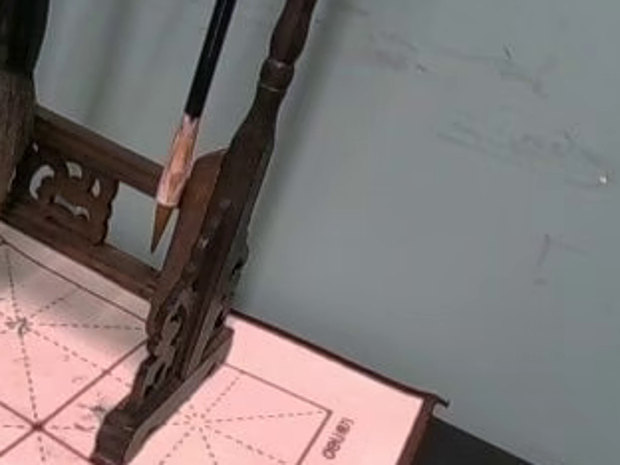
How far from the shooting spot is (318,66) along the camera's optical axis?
0.397 meters

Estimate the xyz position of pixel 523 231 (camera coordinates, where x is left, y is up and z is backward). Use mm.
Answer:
(-107, 0, -390)

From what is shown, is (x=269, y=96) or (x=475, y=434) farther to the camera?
(x=475, y=434)

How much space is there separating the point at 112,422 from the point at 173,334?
0.136ft

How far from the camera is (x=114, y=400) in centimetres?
34.6

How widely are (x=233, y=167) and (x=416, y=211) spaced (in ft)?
0.439

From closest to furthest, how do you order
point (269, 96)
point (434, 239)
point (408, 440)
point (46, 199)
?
point (269, 96), point (46, 199), point (408, 440), point (434, 239)

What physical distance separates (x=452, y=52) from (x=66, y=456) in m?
0.249

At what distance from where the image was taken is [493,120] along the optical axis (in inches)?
14.91

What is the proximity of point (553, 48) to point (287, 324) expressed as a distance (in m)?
0.205

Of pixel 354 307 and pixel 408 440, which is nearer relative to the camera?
pixel 408 440

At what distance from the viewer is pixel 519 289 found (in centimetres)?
39.8

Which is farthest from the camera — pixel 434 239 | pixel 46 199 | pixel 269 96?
pixel 434 239

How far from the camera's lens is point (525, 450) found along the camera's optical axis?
421 millimetres

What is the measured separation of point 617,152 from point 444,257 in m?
0.099

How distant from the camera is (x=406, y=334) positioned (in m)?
0.424

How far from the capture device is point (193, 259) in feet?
1.015

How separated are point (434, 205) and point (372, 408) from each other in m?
0.108

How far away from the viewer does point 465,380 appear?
0.421m

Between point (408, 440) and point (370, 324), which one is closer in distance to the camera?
point (408, 440)

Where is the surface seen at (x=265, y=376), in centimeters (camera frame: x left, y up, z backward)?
(2.2, -7.3, -39.6)

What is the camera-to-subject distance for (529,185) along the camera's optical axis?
1.254 ft

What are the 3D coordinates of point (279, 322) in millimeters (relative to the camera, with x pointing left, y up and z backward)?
(17, -52, -448)
